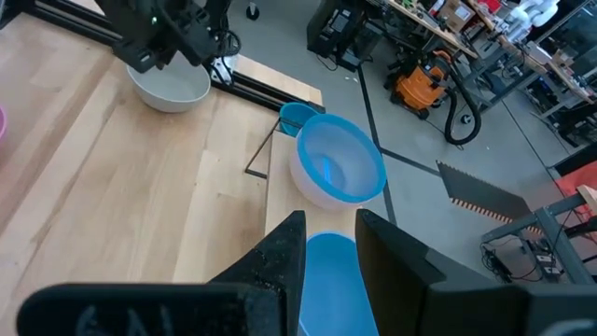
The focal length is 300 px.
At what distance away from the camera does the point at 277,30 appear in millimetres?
2970

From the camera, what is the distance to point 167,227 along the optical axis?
53.1 cm

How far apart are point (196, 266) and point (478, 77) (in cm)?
420.7

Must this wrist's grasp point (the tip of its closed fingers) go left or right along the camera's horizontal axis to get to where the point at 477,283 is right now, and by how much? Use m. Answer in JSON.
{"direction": "right", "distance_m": 0.024}

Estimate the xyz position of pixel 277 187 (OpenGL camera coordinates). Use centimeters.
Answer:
(-3.7, -2.8, -51.3)

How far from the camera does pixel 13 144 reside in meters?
0.483

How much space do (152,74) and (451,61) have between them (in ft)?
10.606

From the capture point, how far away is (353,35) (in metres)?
3.001

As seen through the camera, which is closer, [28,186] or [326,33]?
[28,186]

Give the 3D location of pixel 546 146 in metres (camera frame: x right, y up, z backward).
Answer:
(4.103, 0.404, -4.967)

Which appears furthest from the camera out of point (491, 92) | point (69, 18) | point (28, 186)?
point (491, 92)

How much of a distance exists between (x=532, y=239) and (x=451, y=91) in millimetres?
1671

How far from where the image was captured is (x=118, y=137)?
0.579m

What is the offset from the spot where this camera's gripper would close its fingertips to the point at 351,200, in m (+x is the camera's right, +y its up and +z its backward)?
(0.073, -0.030, -0.378)

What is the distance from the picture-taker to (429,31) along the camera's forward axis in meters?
3.038

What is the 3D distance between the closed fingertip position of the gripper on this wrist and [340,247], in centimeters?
31.8

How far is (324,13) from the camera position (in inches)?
116.47

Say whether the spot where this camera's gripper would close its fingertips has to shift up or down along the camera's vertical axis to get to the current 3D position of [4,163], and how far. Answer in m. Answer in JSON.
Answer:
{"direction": "up", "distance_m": 0.029}

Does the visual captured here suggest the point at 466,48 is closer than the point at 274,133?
No

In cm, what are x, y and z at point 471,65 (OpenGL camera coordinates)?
(191.3, 116.2, -332.8)

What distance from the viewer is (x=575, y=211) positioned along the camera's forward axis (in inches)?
91.06

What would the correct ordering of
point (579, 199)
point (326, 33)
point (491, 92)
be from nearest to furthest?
point (579, 199) < point (326, 33) < point (491, 92)

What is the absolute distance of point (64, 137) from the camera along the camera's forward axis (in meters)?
0.528

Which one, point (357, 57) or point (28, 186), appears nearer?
point (28, 186)

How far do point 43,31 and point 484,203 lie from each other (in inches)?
132.62

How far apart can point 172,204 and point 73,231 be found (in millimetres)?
152

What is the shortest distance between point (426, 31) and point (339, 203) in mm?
3385
